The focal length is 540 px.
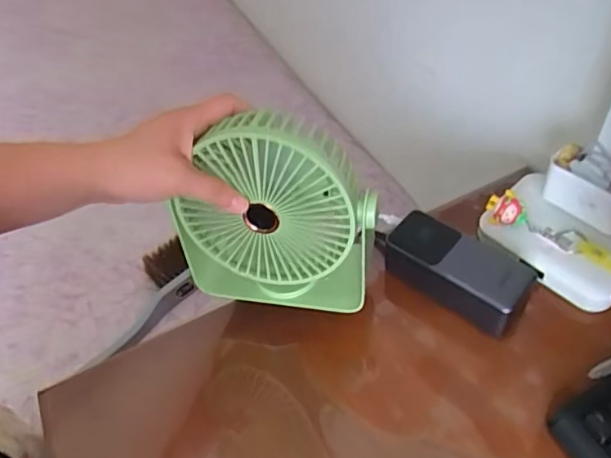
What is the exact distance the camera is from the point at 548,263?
50.9 cm

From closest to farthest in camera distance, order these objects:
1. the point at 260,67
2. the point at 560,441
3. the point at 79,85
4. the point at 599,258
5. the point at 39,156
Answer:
the point at 39,156
the point at 560,441
the point at 599,258
the point at 260,67
the point at 79,85

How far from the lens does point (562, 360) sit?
462 mm

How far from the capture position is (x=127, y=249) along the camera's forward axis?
1010 millimetres

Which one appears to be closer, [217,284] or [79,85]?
[217,284]

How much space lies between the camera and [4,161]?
362 millimetres

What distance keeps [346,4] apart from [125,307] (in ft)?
1.945

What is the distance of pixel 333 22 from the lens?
776 mm

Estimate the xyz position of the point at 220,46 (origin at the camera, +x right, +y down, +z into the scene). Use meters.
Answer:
(-0.216, -0.461, 1.363)

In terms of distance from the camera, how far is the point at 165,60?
1396mm

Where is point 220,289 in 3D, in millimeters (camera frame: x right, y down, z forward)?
(-79, 56, 500)

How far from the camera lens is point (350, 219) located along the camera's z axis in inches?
15.87

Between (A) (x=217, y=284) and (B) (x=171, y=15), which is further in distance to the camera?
(B) (x=171, y=15)

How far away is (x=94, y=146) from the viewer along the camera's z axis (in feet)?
1.253

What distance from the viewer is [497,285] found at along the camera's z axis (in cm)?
46.4

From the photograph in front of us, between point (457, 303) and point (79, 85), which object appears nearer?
point (457, 303)

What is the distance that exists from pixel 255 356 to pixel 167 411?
110mm

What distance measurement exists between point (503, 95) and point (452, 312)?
425mm

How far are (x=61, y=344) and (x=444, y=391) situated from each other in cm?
68.3

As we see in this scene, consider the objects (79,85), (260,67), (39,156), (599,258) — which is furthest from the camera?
(79,85)

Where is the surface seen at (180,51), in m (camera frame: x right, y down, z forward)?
(-0.325, -0.458, 1.397)

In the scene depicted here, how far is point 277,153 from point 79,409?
311 mm

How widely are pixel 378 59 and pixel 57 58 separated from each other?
1.055 metres
